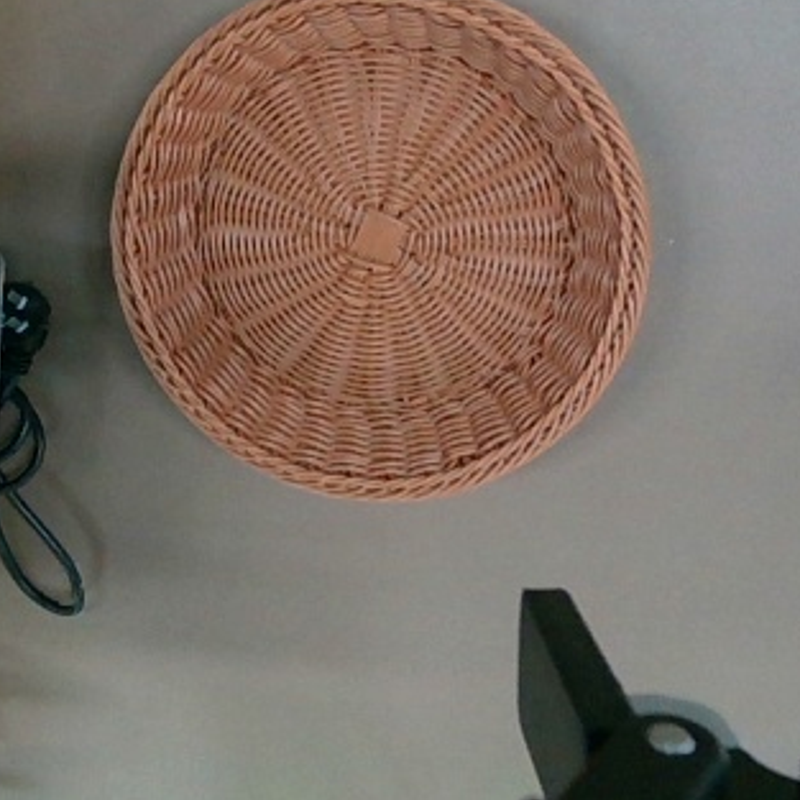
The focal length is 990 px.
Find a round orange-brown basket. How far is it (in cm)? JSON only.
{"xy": [382, 259], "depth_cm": 57.8}
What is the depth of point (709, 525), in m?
0.619
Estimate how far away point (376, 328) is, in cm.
58.9
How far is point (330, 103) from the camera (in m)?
0.560
